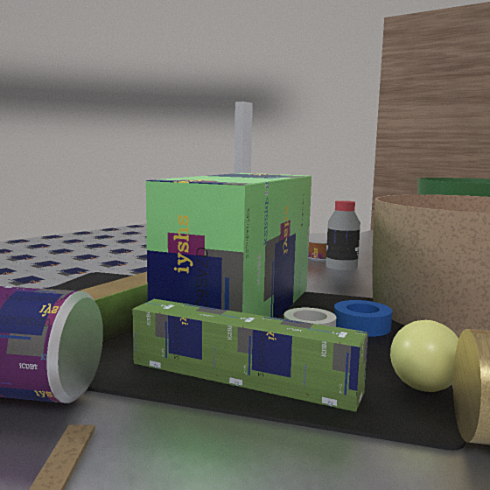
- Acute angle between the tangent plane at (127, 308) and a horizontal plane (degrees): 90
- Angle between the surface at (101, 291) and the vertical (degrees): 89
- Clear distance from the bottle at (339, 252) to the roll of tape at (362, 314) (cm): 23.7
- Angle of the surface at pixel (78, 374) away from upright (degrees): 0
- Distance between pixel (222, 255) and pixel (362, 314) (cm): 15.5
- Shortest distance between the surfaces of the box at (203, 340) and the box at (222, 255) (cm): 2.4
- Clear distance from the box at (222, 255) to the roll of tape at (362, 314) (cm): 5.6
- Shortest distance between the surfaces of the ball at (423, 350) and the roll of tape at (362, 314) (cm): 8.2
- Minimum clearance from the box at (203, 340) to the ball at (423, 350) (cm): 2.3
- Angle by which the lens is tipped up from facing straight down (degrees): 80
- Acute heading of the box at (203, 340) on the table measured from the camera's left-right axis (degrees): 23
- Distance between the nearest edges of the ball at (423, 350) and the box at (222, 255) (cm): 12.1
